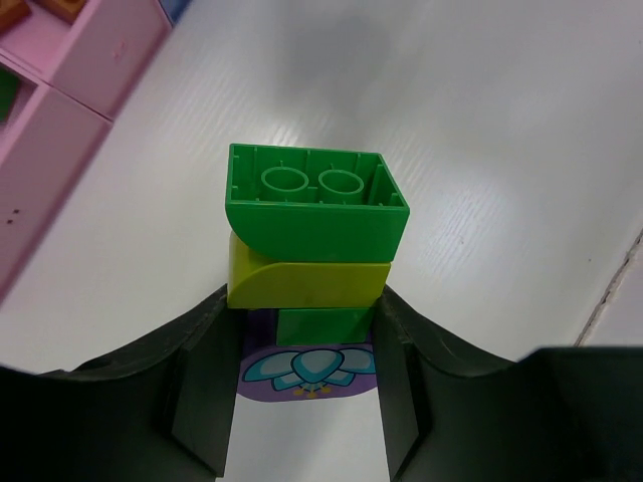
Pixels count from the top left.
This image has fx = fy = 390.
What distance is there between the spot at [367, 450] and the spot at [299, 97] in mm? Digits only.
257

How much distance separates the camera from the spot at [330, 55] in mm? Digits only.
268

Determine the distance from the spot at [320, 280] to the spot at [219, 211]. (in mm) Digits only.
168

